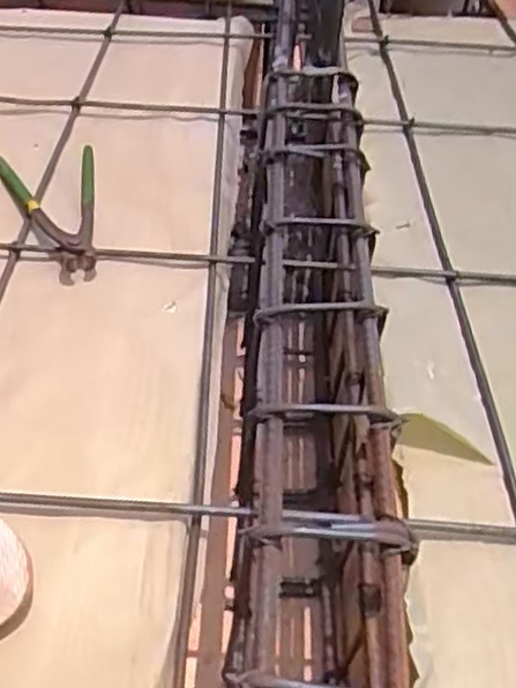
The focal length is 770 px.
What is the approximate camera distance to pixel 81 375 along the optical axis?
24.61 inches

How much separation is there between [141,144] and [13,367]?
0.34 meters

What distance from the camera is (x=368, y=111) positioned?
91.9cm

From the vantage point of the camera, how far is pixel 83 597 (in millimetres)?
490

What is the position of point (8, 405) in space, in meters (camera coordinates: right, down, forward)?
(-0.198, 0.049, 0.596)

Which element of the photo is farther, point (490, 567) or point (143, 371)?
point (143, 371)

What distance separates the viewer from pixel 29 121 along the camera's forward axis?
872mm

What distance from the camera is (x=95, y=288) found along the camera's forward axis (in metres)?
0.69

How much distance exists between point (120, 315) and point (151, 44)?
52.0 centimetres

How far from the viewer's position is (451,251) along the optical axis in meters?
0.73

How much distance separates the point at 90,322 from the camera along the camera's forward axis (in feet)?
2.19

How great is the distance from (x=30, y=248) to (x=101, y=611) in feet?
1.20

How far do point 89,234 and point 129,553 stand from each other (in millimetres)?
323

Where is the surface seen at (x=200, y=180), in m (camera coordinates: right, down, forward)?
(-0.060, -0.167, 0.781)

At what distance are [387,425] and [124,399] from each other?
0.675 feet

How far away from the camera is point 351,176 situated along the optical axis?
741 mm

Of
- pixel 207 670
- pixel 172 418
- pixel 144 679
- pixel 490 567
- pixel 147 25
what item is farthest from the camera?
pixel 147 25

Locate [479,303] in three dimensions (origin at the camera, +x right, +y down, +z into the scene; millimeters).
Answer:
(189, -37, 704)

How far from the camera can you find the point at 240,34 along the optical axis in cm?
106.4

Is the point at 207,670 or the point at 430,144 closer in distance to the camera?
the point at 207,670

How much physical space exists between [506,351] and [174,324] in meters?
0.27

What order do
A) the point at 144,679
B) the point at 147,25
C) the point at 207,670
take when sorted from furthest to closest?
the point at 147,25 > the point at 207,670 > the point at 144,679

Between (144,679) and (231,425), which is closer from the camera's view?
(144,679)
